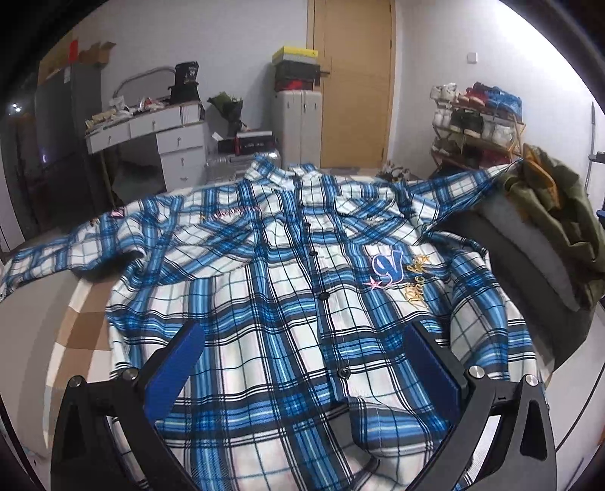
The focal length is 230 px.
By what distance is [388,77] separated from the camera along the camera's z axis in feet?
5.191

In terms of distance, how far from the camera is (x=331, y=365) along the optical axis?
0.172m

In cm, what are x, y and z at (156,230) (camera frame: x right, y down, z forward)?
(-23.4, -4.6, 32.2)

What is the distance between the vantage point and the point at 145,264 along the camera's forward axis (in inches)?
10.28

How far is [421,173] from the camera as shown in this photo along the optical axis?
176.0 cm

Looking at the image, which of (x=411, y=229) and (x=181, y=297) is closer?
(x=181, y=297)

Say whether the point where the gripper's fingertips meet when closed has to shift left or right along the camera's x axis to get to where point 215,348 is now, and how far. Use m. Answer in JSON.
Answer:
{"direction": "left", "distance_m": 0.074}

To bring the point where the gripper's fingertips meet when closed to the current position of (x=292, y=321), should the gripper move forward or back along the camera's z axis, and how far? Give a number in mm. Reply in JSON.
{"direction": "forward", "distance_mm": 77}

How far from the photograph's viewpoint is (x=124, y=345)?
5.90 inches

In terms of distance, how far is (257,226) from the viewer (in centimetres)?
34.1

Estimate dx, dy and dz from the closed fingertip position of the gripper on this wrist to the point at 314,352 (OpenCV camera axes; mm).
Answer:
(10, 42, 52)

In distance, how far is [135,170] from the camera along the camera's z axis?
131.6 cm

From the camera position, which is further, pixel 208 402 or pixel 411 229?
pixel 411 229

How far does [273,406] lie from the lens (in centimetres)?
14.2

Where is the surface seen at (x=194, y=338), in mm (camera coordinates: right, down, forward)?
(-49, 36, 95)

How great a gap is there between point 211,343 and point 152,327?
0.060 m

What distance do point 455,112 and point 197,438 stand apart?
5.319 feet

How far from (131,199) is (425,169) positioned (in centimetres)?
233.2

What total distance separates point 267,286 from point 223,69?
1.900 m

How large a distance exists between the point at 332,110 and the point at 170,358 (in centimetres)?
213.5

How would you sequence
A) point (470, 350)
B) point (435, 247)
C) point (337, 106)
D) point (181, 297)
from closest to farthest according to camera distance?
point (470, 350) < point (181, 297) < point (435, 247) < point (337, 106)

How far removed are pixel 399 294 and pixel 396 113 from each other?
2.285 metres

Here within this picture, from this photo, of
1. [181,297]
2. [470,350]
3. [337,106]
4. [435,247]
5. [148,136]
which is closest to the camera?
[470,350]

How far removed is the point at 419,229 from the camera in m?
0.343

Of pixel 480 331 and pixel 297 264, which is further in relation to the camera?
pixel 297 264

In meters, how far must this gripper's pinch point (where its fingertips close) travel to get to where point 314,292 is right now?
0.109

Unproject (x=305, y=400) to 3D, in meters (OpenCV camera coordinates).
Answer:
(0.002, 0.103, 0.149)
